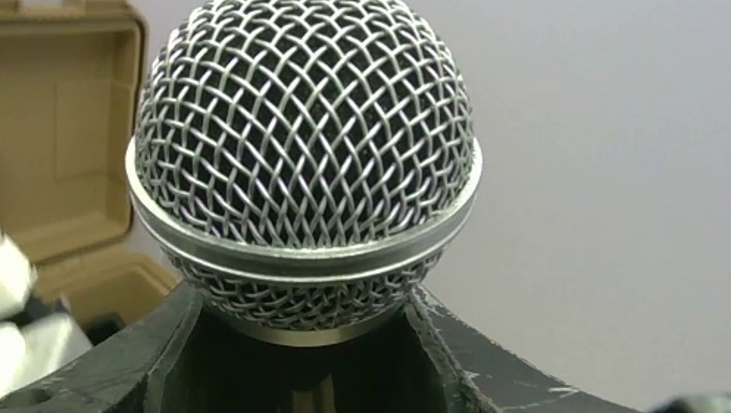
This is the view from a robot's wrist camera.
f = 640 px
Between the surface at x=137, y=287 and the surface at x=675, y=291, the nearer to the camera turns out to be the surface at x=675, y=291.
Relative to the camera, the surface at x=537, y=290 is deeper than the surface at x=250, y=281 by 0.376 m.
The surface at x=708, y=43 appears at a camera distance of 0.363 m.
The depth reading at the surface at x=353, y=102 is 0.081 m.
